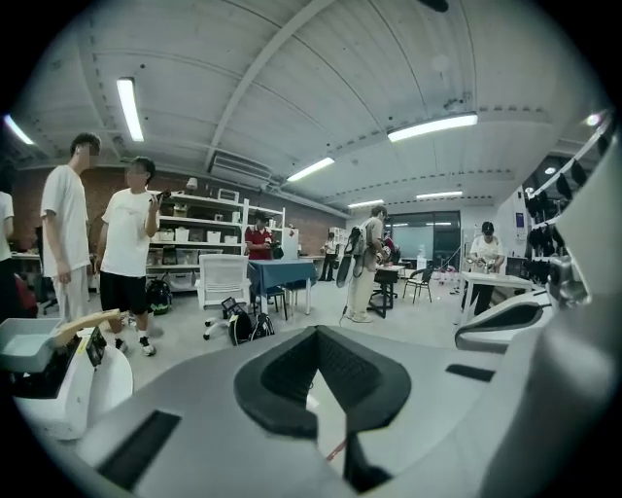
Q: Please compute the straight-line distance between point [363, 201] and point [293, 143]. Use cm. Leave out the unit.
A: 296.7
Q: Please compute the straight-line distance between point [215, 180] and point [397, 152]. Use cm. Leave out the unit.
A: 384.8
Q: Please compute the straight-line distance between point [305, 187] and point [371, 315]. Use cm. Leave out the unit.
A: 364.6
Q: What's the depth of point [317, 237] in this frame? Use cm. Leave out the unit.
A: 510.6
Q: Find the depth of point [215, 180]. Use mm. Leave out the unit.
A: 2804
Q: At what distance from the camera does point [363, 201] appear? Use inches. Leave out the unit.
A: 175.0
